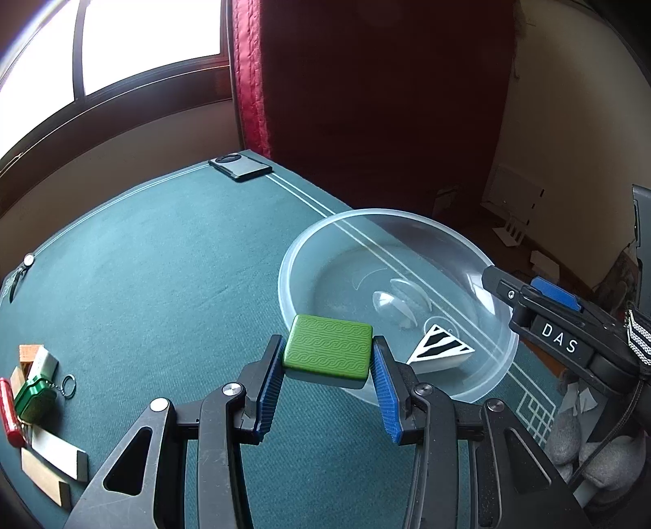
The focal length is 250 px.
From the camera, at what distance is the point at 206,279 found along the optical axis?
23.4 centimetres

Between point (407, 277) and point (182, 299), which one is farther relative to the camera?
point (407, 277)

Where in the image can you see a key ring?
(35, 397)

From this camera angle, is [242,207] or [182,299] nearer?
[182,299]

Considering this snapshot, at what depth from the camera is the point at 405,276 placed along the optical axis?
25.4cm

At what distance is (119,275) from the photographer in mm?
226

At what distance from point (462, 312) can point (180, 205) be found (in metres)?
0.409

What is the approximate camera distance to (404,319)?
0.215 metres

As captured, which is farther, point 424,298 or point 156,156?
point 156,156

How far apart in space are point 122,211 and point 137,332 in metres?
0.292

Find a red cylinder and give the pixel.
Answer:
(8,411)

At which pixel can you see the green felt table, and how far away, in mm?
(163, 265), 243 mm

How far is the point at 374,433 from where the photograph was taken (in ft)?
0.476

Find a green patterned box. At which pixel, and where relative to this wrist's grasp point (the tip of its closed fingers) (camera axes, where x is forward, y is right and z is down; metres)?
[328, 350], offset (-0.025, 0.001, -0.002)

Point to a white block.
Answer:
[59,452]

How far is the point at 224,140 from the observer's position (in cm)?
60.0

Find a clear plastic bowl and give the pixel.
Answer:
[309, 244]

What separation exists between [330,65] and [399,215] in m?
0.418

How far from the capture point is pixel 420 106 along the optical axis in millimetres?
643

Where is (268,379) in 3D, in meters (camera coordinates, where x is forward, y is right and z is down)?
(0.084, -0.021, 0.038)

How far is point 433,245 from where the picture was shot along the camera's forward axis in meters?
0.276

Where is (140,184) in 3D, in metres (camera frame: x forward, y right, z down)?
(0.404, -0.399, -0.195)

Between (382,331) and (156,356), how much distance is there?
0.641 ft
